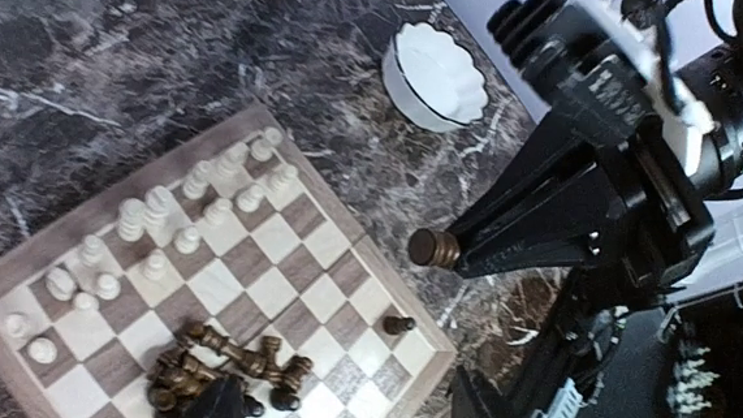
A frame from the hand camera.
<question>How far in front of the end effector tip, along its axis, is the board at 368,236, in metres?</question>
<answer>approx. 0.254 metres</answer>
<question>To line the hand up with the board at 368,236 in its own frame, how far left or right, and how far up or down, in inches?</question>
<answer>0.9 inches to the right; 4.9 inches down</answer>
